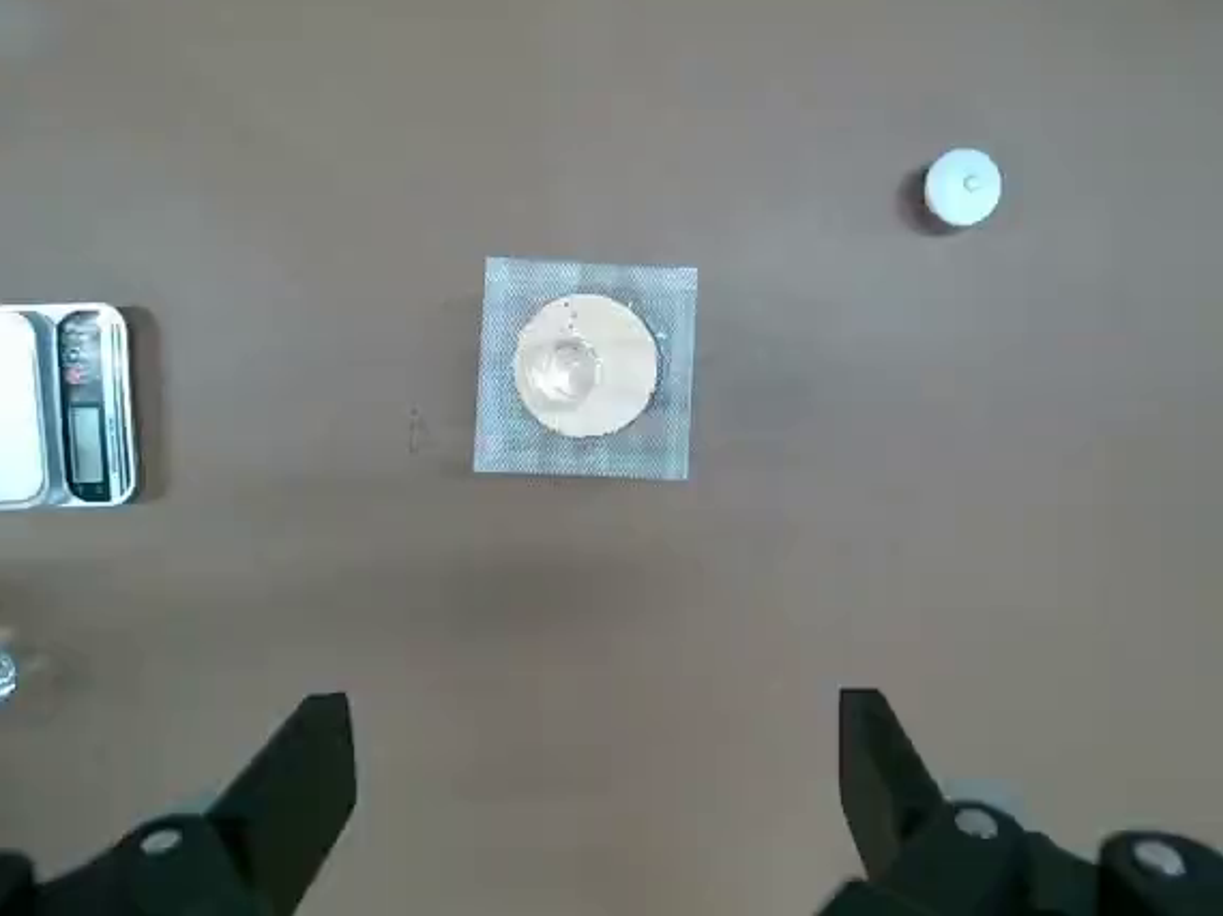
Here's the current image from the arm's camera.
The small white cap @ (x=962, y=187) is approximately 2.0 in in width.
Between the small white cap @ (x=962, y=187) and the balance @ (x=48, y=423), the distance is 26.2 in.
